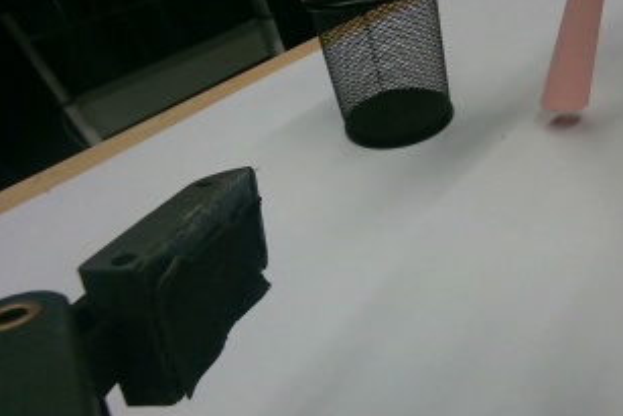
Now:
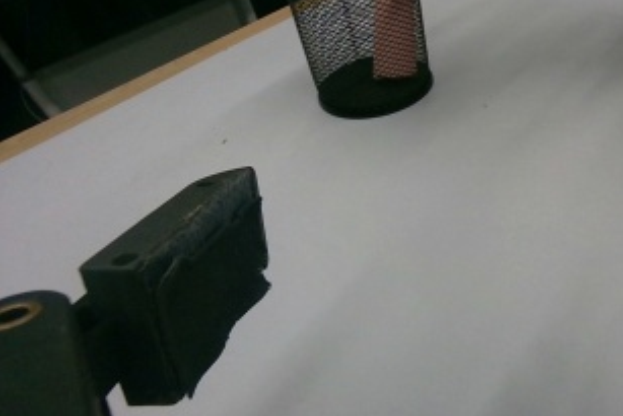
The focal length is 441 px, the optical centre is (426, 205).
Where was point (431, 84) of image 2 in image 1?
[452, 115]
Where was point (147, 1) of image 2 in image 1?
[181, 30]
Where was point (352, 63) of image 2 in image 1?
[375, 96]
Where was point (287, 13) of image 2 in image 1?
[316, 44]
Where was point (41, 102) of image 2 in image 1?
[83, 129]
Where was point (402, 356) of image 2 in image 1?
[424, 377]
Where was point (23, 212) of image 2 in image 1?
[73, 233]
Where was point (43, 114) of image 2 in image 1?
[86, 141]
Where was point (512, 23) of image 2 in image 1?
[530, 55]
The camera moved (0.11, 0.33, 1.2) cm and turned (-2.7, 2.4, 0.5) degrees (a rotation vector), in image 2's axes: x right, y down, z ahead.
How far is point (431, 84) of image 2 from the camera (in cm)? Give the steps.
Same point in image 1: (452, 115)
Lens distortion: small
Without the rotation = (452, 115) rotated by (2.7, -2.4, -0.5) degrees = (433, 93)
Parallax in y = 93 - 84 = 9 px, too small to triangulate
Estimated depth: about 31.1 cm
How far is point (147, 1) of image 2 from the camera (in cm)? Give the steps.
Same point in image 1: (181, 30)
Lens distortion: small
Without the rotation = (181, 30) rotated by (2.7, -2.4, -0.5) degrees = (149, 3)
Parallax in x = 149 - 147 = 2 px, too small to triangulate
Estimated depth: about 153.5 cm
